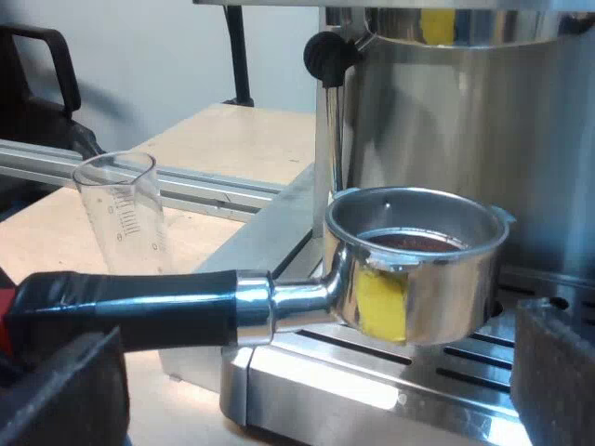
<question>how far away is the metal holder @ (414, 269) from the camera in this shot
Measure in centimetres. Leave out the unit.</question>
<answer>16.2</answer>
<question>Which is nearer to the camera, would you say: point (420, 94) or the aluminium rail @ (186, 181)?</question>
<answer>point (420, 94)</answer>
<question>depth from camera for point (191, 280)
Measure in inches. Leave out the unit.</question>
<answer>7.5</answer>
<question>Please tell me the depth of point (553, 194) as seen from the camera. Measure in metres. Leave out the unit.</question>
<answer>0.314</answer>
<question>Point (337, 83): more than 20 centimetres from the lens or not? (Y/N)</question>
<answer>Y</answer>
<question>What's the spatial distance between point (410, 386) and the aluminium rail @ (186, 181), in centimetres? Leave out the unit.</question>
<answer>34.6</answer>
